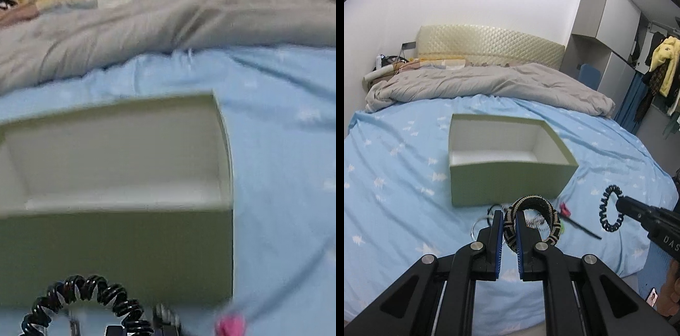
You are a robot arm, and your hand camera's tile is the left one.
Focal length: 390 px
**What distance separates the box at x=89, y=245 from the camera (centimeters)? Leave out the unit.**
27.5

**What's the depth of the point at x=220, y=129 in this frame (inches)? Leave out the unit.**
14.1

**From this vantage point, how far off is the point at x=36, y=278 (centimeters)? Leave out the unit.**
29.8

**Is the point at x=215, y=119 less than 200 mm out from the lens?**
No

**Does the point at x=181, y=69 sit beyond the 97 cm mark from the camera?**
No

